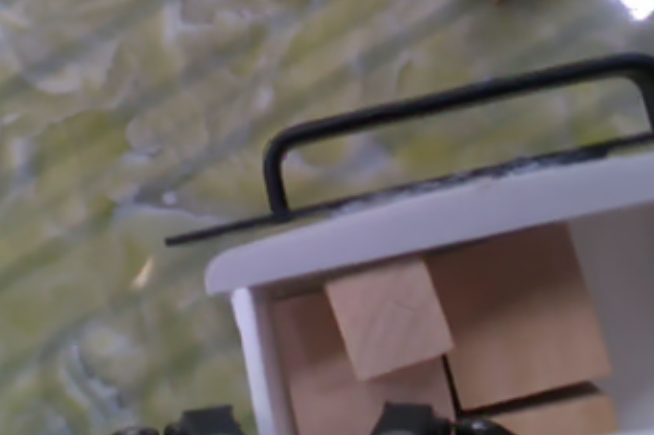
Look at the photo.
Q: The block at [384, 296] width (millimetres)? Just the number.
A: 32
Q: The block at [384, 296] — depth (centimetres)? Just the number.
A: 30.0
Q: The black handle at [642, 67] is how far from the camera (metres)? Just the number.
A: 0.327
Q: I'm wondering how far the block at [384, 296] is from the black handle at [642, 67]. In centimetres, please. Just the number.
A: 12.2
